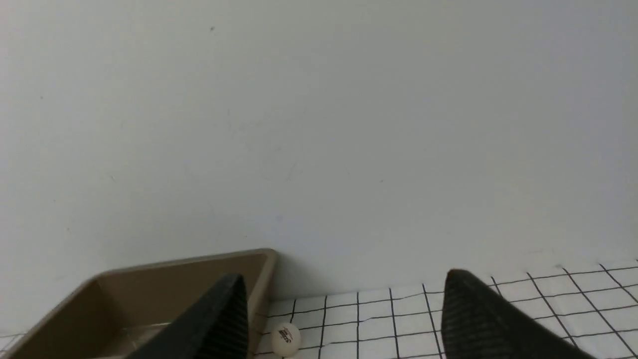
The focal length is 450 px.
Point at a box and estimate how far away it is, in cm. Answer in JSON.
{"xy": [129, 300], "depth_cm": 68.1}
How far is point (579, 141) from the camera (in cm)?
57.2
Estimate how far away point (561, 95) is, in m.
0.552
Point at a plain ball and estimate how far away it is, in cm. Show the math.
Pixel: (284, 334)
Edge pixels: (271, 339), (300, 339)
Span in pixels = 300 − 271 = 29 px
Physical span ≈ 3.6 cm
Distance from the camera = focal length × physical span / span in pixels = 450 × 3.6 / 29 = 55.9 cm
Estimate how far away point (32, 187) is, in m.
0.657
